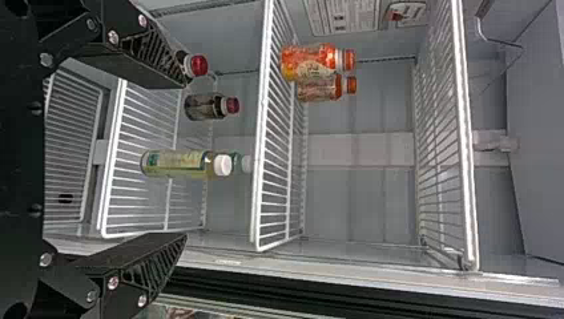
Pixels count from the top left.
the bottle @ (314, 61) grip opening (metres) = 0.057
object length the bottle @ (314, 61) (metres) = 0.131
